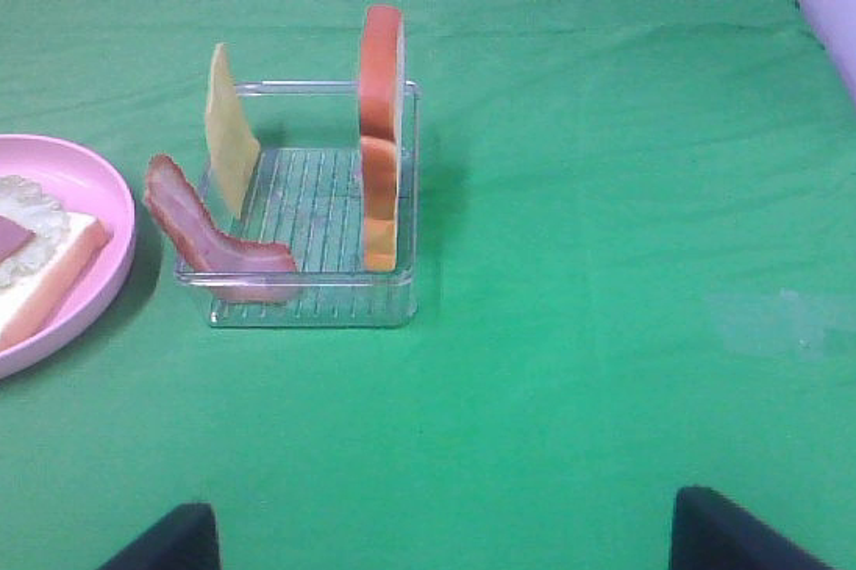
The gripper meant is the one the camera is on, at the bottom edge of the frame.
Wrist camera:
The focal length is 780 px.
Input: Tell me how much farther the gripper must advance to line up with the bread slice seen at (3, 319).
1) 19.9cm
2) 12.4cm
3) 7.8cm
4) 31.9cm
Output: 4
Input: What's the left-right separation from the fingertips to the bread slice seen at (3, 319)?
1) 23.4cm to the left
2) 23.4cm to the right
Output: 1
